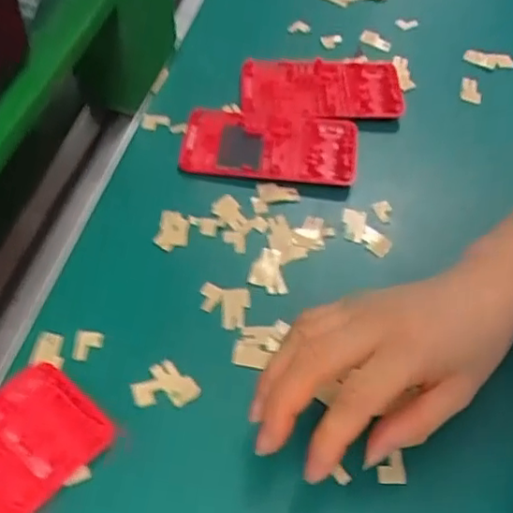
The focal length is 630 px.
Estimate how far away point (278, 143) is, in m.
0.44
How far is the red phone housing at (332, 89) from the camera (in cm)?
48.4
